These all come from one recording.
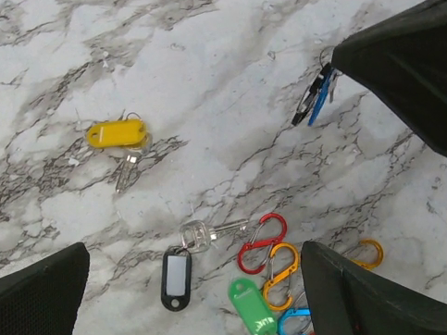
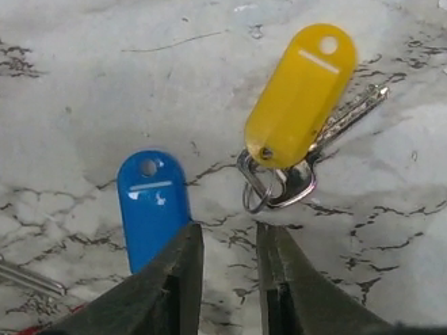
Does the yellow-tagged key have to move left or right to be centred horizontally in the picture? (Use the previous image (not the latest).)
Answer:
Right.
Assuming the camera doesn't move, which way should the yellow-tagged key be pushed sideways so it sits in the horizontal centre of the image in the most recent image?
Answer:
Left.
